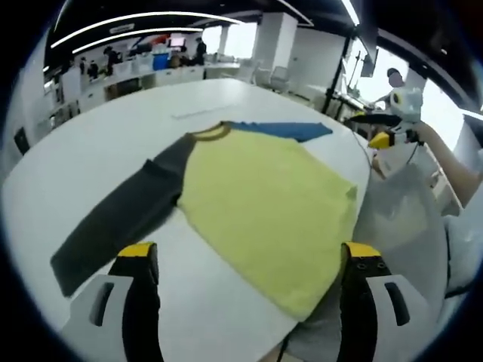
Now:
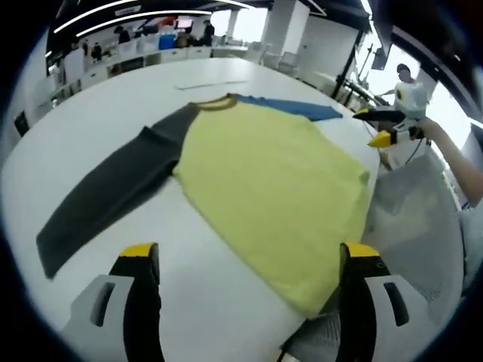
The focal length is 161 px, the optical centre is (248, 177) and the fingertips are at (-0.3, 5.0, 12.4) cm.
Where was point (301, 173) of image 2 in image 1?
[290, 196]
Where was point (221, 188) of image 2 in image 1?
[220, 215]
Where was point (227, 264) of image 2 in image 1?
[228, 281]
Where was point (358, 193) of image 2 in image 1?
[345, 209]
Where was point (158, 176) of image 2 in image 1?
[163, 208]
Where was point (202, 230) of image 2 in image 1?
[205, 253]
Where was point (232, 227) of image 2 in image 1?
[230, 249]
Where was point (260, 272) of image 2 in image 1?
[257, 285]
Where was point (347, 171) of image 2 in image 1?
[334, 189]
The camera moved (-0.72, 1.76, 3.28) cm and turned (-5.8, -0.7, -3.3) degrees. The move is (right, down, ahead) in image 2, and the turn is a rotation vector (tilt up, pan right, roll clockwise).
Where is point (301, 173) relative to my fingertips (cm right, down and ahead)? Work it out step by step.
Same point in image 1: (290, 196)
Lens distortion: small
Corrected for the turn = (290, 196) rotated by (5.8, 0.7, 3.3) degrees = (291, 182)
Shift in x = 291 - 301 = -10 px
Pixels from centre = 291 - 248 = 43 px
Depth = (focal length * move right - pixels from centre * move ahead) / shift = (161 * (-0.72) - 43 * 3.28) / (-10) = (-115.92 - 141.04) / (-10) = -256.96 / (-10) = 25.7 cm
Right of the camera: about 8.9 cm
Down from the camera: about -0.7 cm
Offset = (right, down, depth) - fingertips = (8.9, -0.7, 25.7) - (-0.3, 5.0, 12.4) = (9.2, -5.7, 13.3) cm
Between the fingers? no
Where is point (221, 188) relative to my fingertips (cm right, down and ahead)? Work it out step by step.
Same point in image 1: (220, 215)
Lens distortion: small
Corrected for the turn = (220, 215) rotated by (5.8, 0.7, 3.3) degrees = (221, 197)
Shift in y = 197 - 188 = 9 px, too small to triangulate
Depth by eye: about 20.4 cm
Right of the camera = (x - centre x) * depth / focal length = (221 - 248) * 20.4 / 161 = -3.4 cm
Down from the camera = (y - centre y) * depth / focal length = (188 - 177) * 20.4 / 161 = 1.4 cm
Offset = (right, down, depth) - fingertips = (-3.4, 1.4, 20.4) - (-0.3, 5.0, 12.4) = (-3.1, -3.6, 8.0) cm
Between the fingers? no
